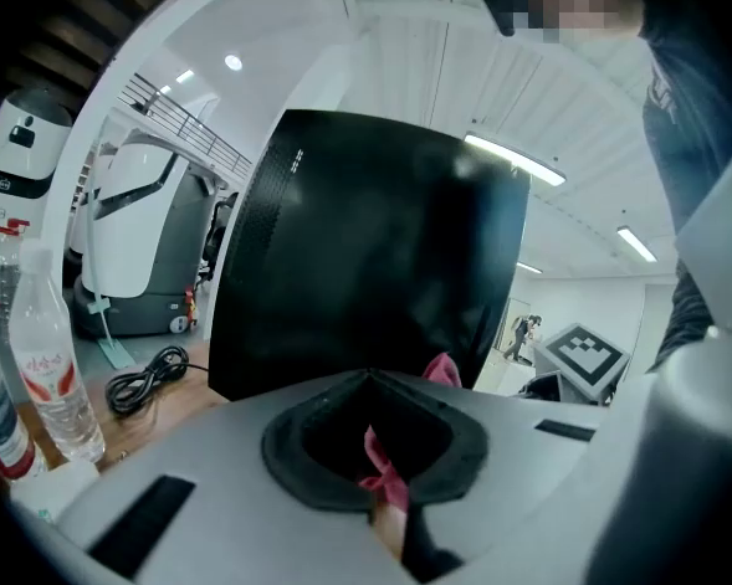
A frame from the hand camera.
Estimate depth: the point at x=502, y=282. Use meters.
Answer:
0.205 m
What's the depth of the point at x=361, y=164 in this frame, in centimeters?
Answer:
21.0 cm
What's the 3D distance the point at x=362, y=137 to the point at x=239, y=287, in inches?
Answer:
10.7 in
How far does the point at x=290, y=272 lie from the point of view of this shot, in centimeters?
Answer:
22.9 cm
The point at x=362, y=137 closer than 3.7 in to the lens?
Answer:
no
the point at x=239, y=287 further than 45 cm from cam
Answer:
no
